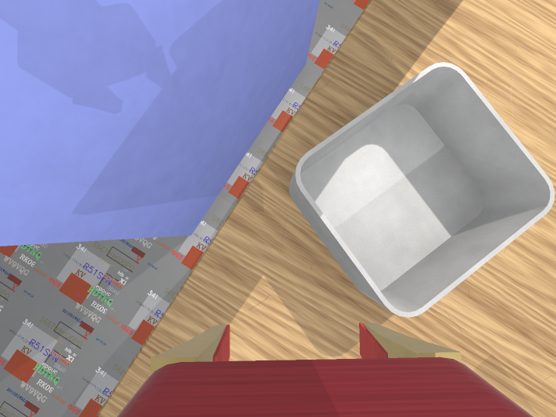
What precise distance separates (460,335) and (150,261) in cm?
112.9

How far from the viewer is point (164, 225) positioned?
760 mm

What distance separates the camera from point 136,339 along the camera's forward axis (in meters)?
1.051

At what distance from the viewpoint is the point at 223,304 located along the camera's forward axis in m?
0.200

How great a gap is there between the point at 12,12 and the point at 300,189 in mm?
283

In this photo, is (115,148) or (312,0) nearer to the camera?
(115,148)

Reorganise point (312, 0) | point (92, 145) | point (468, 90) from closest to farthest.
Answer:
1. point (468, 90)
2. point (92, 145)
3. point (312, 0)

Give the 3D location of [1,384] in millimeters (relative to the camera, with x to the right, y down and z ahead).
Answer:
(-1122, 717, 1017)

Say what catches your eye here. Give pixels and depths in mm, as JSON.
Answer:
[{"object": "bin", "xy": [420, 190], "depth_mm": 211}]

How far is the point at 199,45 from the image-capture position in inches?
17.29

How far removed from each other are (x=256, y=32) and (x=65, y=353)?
138.3 centimetres

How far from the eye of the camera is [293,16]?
736 millimetres

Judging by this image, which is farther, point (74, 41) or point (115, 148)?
point (115, 148)

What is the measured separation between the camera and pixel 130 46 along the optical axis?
0.322m

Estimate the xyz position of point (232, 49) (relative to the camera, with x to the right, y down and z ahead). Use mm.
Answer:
(-100, -341, 542)

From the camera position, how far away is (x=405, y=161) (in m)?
0.213

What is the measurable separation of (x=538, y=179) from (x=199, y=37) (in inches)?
19.11

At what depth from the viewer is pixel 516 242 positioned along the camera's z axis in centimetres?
21.3
